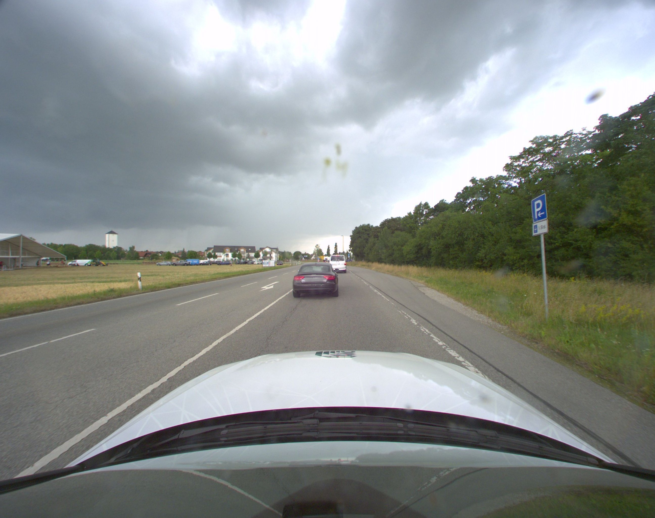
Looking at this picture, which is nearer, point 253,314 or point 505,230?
point 253,314

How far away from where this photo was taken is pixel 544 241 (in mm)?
13607

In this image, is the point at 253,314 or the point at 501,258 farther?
the point at 501,258

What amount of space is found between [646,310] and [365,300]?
6.88 meters

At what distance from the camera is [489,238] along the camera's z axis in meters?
19.2

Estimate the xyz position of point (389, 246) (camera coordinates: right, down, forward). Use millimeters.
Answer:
(10823, -2074, 46587)

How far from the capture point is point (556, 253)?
43.0 feet

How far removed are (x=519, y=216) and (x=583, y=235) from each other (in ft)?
29.6

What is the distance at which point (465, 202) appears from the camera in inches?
1540

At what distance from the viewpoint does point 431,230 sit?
28.5 metres

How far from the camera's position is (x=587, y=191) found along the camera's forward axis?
45.4 feet

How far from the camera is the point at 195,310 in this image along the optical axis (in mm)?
7616

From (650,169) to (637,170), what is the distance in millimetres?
1422

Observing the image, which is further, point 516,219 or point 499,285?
point 516,219

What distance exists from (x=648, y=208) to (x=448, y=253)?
15.7 m

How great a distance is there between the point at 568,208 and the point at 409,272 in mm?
11844

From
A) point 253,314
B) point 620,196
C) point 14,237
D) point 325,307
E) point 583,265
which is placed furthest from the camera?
point 14,237

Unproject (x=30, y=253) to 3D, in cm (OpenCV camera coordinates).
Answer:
(-7843, -111, 6374)

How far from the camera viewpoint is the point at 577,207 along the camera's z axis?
42.9ft

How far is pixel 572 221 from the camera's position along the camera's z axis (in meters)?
12.7

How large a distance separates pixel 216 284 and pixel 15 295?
9.51 meters

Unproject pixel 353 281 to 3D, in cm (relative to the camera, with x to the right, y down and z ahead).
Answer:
(146, 158, 1654)

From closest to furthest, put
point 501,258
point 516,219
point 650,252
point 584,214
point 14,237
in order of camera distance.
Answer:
point 650,252
point 584,214
point 501,258
point 516,219
point 14,237
